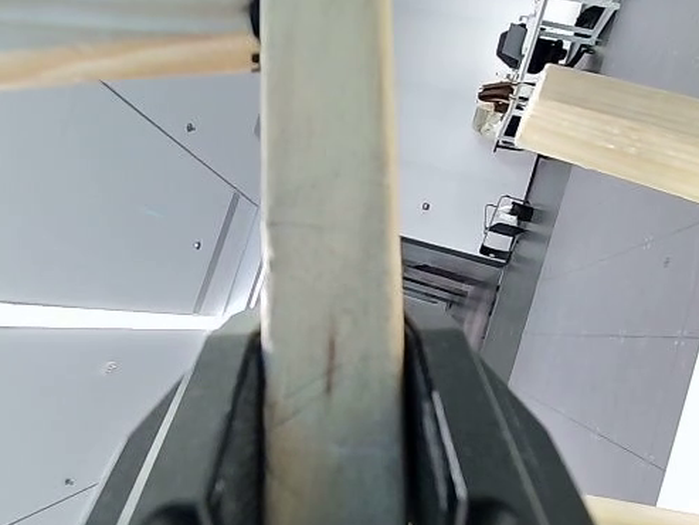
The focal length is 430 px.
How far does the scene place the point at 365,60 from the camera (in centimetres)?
8.0

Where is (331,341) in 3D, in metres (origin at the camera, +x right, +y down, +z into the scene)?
(-0.003, 0.013, 0.067)

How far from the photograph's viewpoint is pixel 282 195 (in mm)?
76

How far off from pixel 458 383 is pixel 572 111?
0.158 m

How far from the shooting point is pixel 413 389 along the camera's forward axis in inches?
2.56

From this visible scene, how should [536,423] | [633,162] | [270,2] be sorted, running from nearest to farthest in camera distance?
1. [536,423]
2. [270,2]
3. [633,162]

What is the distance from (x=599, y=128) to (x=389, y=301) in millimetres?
154

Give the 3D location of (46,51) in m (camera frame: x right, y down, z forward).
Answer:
(-0.068, -0.047, 0.105)

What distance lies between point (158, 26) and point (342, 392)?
0.092 meters

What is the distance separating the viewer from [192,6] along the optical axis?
0.104m

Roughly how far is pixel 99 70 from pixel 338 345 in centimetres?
9.2

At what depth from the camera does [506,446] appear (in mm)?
53

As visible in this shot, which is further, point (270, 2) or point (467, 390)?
point (270, 2)

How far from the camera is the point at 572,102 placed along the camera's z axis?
0.175 m

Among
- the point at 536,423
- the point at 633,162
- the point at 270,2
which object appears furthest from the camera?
the point at 633,162

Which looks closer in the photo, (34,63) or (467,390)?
(467,390)

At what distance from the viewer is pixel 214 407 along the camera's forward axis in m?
0.059

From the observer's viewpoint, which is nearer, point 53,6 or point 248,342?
point 248,342

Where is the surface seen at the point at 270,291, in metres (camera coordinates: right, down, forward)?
(-0.013, 0.005, 0.072)

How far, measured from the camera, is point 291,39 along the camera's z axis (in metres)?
0.082

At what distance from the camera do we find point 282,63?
81mm
